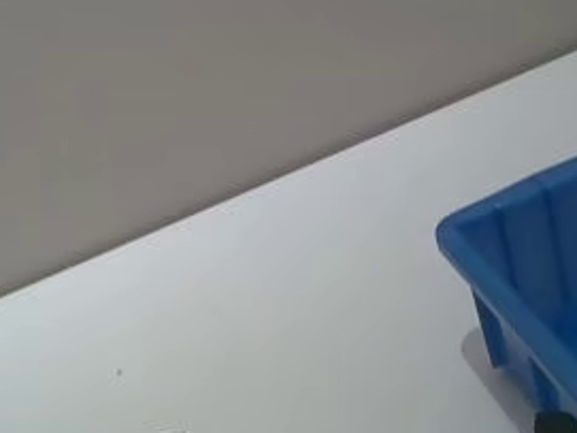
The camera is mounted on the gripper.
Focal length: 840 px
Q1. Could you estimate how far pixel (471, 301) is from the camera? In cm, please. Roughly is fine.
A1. ~41cm

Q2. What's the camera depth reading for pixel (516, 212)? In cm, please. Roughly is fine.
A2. ~34cm

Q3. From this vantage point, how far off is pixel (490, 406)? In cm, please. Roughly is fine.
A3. ~35cm

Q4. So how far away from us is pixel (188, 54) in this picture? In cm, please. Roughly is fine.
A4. ~54cm

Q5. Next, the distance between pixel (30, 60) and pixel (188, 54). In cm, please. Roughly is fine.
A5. ~10cm

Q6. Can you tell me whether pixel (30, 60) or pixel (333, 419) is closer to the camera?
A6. pixel (333, 419)

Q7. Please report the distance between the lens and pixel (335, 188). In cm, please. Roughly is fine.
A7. ~54cm

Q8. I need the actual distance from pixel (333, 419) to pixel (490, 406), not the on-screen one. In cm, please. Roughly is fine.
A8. ~7cm

